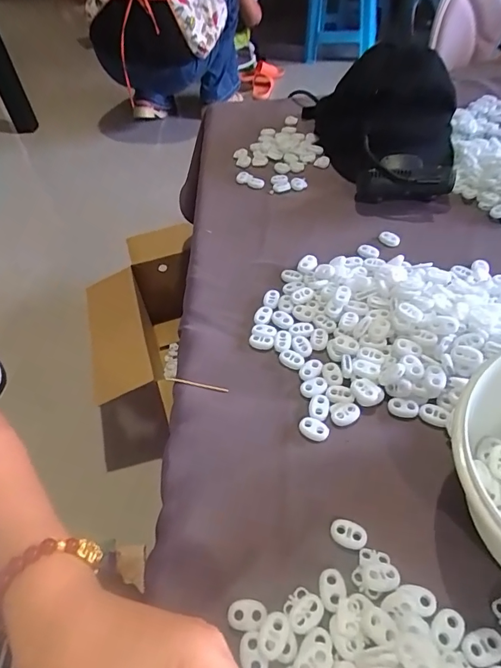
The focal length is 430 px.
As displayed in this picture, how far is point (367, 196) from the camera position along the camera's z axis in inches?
19.93

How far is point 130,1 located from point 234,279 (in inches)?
58.91

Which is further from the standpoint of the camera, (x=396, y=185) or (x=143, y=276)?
(x=143, y=276)

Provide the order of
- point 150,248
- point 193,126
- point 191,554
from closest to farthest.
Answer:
point 191,554 → point 150,248 → point 193,126

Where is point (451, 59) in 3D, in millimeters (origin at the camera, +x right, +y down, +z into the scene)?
(357, -489, 772)

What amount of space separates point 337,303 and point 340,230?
137mm

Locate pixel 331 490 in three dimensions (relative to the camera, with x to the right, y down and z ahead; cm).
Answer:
(5.5, 10.6, 29.5)

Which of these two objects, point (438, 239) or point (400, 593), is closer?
point (400, 593)

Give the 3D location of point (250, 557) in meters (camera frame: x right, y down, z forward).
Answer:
(0.000, 0.140, 0.272)

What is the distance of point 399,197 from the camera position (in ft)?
1.62

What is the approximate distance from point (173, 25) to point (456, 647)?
5.660 ft

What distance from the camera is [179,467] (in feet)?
1.02

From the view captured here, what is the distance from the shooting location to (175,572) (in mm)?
266

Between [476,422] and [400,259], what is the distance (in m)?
0.17

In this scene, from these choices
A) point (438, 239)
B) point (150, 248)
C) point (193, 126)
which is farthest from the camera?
point (193, 126)

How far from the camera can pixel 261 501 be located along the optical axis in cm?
29.3

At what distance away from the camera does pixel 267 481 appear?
302mm

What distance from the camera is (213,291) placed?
0.44 m

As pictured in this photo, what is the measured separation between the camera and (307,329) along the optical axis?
38.8 centimetres

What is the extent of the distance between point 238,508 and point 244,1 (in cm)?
194.3

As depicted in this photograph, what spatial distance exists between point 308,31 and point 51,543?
275.8cm

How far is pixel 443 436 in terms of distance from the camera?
0.32 m
